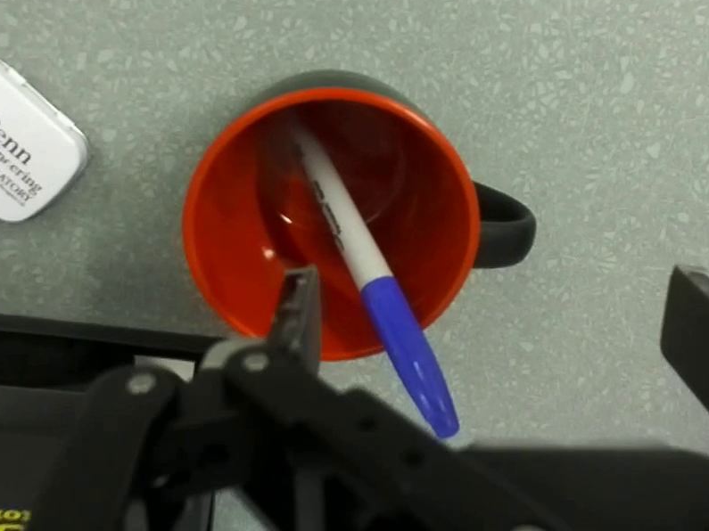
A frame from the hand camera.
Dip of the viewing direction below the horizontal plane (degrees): 64°
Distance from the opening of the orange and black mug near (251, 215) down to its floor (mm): 79 mm
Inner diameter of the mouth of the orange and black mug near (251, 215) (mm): 84 mm
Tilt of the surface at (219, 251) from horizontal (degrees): 86°
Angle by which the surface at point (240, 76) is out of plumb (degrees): 90°
